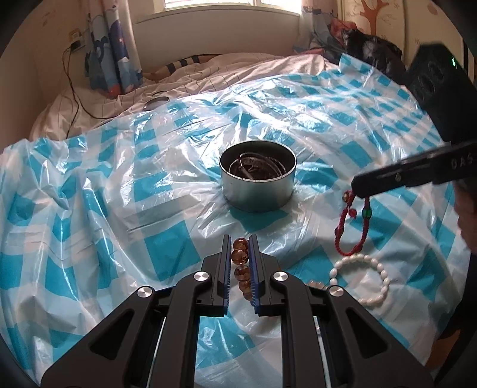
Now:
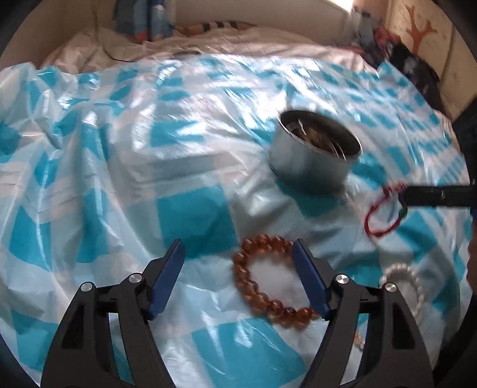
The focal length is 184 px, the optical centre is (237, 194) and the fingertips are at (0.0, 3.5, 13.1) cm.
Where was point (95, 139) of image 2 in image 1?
[94, 201]
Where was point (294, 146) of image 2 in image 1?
[231, 181]
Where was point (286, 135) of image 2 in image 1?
[224, 174]
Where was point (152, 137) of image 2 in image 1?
[134, 193]
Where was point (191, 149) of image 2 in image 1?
[162, 198]
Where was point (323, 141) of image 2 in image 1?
[266, 164]
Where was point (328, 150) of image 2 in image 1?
[271, 171]
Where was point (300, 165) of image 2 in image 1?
[243, 193]
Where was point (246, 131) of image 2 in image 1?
[203, 172]
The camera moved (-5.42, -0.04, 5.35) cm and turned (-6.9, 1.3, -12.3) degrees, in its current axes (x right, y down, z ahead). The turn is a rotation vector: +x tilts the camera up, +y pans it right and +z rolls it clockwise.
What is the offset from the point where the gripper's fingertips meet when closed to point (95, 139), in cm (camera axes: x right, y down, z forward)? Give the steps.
Same point in image 1: (94, 201)
Lens distortion: too large to triangulate
Depth ≈ 15.1 cm
Right of the camera ≈ -15.6 cm
Down from the camera ≈ -6.1 cm
Offset = (right, down, depth) - fingertips = (-15.6, -6.1, 15.1) - (0.0, 3.5, 13.1) = (-15.6, -9.6, 2.0) cm
Between the fingers? no
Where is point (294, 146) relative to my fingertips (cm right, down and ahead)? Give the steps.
Same point in image 1: (231, 181)
Lens distortion: small
Corrected for the turn = (231, 181) rotated by (6.9, -1.3, 12.3) degrees = (232, 157)
Parallax in x = 232 - 294 = -62 px
Pixels from centre = 232 - 237 = -5 px
Depth = (focal length × move right - pixels from centre × move ahead) / parallax = (184 × (-5.42) - (-5) × 5.35) / (-62) = (-997.28 - (-26.75)) / (-62) = -970.53 / (-62) = 15.7 cm
Right of the camera ≈ 5.1 cm
Down from the camera ≈ -4.3 cm
Offset = (right, down, depth) - fingertips = (5.1, -4.3, 15.7) - (0.0, 3.5, 13.1) = (5.1, -7.8, 2.6) cm
Between the fingers? no
